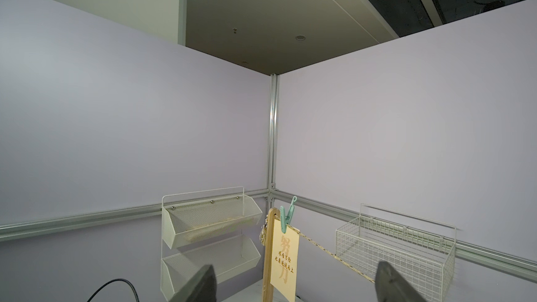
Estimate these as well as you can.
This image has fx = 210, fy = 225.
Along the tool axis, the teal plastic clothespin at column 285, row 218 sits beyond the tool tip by 30 cm.
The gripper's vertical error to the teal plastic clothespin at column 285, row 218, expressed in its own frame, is 24 cm down.
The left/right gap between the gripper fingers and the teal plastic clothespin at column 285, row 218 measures 2 cm left.
